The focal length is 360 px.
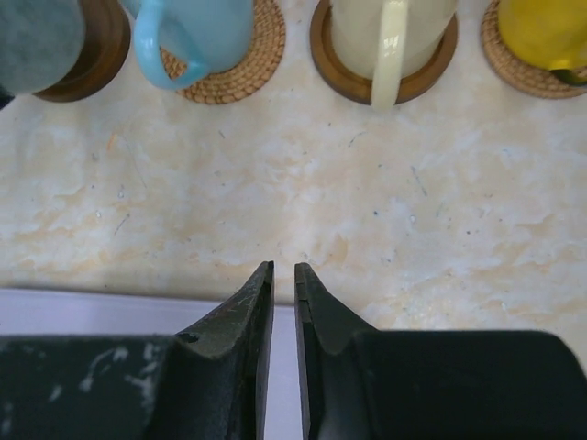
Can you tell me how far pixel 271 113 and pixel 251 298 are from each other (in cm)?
20.3

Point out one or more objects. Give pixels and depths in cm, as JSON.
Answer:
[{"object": "dark brown coaster", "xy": [103, 49], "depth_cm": 28.7}, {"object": "woven coaster", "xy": [508, 68], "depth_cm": 25.7}, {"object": "cream cup", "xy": [390, 27], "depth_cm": 18.1}, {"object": "yellow cup", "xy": [541, 27], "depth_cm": 22.0}]

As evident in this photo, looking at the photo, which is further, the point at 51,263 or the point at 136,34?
the point at 51,263

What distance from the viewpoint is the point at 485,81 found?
26.3cm

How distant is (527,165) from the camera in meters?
0.25

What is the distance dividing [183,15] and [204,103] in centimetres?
8.4

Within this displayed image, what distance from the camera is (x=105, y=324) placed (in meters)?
0.26

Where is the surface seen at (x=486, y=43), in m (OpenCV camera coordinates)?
(0.142, -0.132, 0.262)

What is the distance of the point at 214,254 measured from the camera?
0.27 metres

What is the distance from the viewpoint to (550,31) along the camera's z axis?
0.713 ft

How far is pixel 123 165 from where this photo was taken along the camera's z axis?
11.16 inches

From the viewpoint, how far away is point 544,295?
0.24 m

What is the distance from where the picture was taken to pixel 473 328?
242 millimetres

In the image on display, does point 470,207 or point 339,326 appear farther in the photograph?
point 470,207

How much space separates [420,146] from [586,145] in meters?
0.11

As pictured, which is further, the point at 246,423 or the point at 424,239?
the point at 424,239

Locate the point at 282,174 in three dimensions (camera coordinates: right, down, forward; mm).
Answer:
(-8, -36, 269)

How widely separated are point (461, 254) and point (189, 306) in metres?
0.20
